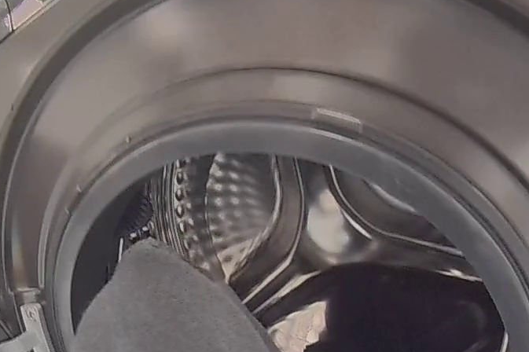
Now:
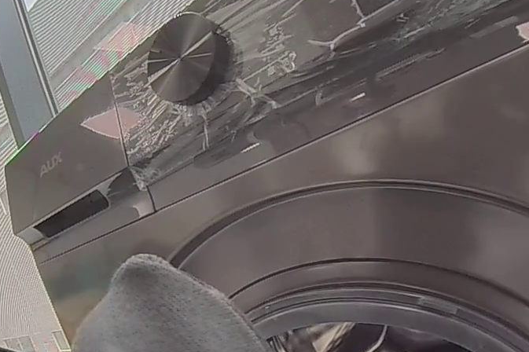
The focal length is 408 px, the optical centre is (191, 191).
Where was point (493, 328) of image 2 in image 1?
[415, 154]
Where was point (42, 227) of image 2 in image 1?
out of view
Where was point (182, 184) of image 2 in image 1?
out of view
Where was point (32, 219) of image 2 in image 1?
out of view
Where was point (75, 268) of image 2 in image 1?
out of view
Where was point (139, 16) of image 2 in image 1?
out of view
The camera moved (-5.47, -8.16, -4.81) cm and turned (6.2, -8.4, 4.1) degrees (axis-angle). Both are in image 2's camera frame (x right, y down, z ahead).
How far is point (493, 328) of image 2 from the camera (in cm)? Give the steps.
Same point in image 1: (415, 154)
Lens distortion: too large to triangulate
Estimated depth ~ 18.7 cm
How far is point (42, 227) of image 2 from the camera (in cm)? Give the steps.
Same point in image 1: out of view, so can't triangulate
Estimated depth ~ 39.9 cm
